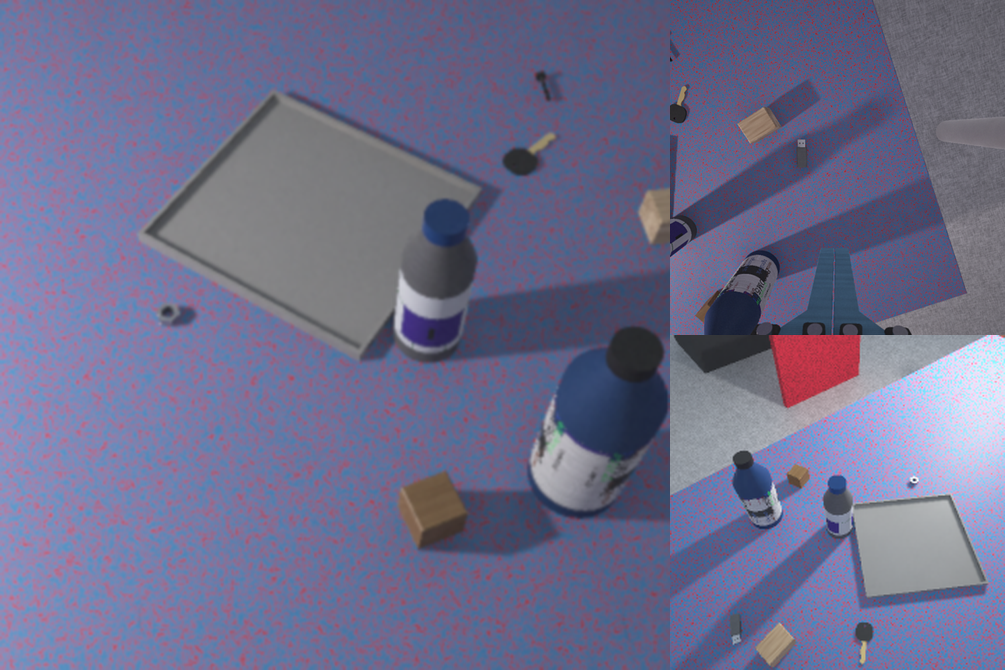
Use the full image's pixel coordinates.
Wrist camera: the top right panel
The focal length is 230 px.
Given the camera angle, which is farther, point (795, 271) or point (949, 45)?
point (949, 45)

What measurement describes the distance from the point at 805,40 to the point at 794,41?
0.015 m

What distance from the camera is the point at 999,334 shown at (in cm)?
114.5

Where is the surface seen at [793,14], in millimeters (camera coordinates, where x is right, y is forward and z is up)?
(-65, 333, 226)

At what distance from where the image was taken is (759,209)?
38.6 cm

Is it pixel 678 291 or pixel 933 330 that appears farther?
pixel 933 330

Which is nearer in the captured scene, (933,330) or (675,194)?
(675,194)

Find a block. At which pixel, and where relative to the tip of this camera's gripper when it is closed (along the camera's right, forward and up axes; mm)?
[759,125], offset (-113, 214, 109)

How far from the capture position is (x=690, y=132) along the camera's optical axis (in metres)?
0.365

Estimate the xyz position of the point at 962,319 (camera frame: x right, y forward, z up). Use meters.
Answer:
(0.626, 1.132, -0.765)

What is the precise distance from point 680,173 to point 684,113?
0.326 feet

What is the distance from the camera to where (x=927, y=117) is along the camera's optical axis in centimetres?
96.2

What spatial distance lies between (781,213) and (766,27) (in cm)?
29.4

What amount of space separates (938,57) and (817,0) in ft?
2.512

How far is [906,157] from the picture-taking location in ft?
1.210

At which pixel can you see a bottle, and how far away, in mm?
(743, 297), 294 mm

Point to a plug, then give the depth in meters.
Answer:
(801, 154), 0.360 meters

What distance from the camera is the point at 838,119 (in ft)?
1.178

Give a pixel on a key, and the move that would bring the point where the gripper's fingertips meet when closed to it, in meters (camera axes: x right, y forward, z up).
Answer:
[678,108], offset (-0.249, 0.237, 0.140)

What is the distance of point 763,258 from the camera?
37.9cm

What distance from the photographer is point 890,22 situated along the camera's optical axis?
90.0cm
